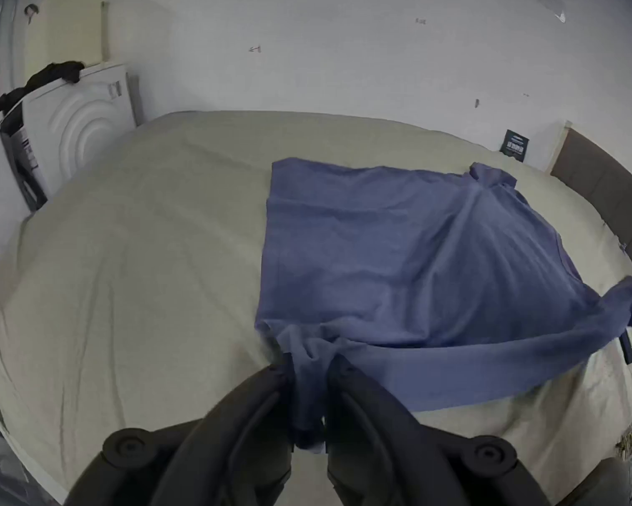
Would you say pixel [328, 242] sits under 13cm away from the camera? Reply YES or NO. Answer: NO
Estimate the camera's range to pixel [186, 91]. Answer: 81.9cm
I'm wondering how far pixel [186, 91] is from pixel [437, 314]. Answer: 124.1cm
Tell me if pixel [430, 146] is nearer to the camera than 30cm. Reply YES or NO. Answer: NO
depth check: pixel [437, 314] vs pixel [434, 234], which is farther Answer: Pixel [434, 234]
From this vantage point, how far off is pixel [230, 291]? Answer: 23.3cm
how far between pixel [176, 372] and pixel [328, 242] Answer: 21.7cm
